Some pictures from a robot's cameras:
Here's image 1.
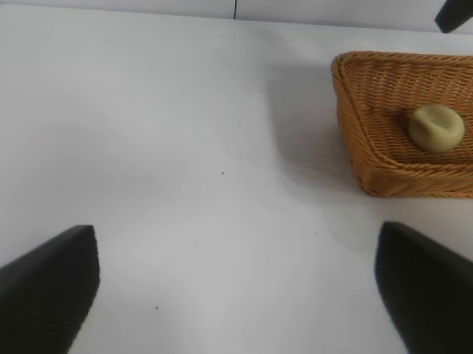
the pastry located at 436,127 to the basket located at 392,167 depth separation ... 9.8 centimetres.
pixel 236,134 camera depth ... 49.6 centimetres.
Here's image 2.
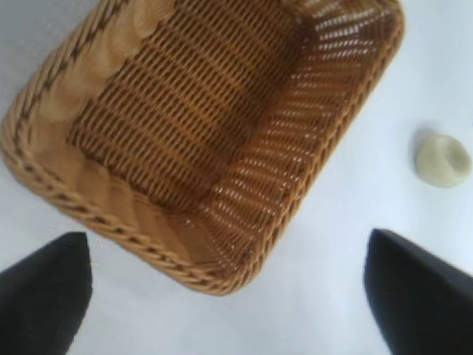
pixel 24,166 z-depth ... 22.2 centimetres.
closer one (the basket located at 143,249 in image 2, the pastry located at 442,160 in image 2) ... The basket.
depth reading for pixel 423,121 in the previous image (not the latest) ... 47.6 centimetres.
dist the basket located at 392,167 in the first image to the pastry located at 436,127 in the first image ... 14.1 centimetres.
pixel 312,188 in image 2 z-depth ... 42.7 centimetres.
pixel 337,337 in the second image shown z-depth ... 46.0 centimetres.
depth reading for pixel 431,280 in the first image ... 9.5 centimetres.
